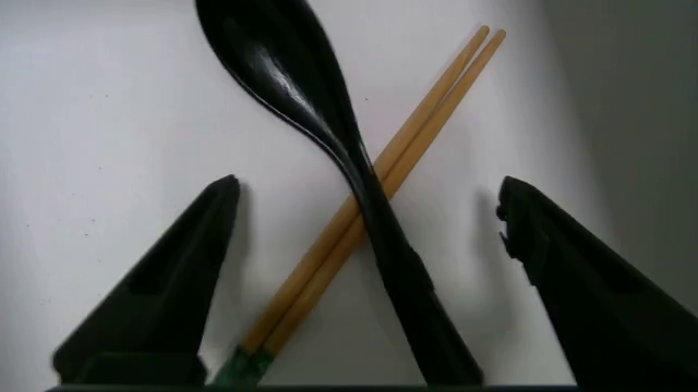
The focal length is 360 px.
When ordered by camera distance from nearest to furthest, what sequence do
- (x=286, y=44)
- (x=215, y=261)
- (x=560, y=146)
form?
(x=215, y=261)
(x=286, y=44)
(x=560, y=146)

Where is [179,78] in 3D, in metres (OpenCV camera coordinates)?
(-0.061, -0.044, 0.130)

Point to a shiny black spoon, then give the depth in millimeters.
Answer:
(288,76), 121 millimeters

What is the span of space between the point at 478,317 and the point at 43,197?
6.55 inches

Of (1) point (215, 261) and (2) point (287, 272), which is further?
(2) point (287, 272)

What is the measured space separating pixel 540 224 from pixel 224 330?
11.0cm

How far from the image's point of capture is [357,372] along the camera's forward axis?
0.134 metres

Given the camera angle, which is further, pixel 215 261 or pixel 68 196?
pixel 68 196

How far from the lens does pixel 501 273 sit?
0.466 ft

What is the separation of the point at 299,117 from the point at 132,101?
0.062m

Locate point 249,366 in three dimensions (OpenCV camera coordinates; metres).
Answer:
(-0.035, 0.061, 0.127)

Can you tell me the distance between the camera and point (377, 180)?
128 mm

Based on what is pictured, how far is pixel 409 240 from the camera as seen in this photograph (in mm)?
138

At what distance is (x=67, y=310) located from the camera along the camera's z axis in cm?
12.2

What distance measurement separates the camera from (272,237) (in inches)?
5.18

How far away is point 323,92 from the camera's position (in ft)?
0.398

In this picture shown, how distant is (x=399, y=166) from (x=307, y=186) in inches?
1.43

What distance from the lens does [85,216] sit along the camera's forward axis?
12.3 centimetres
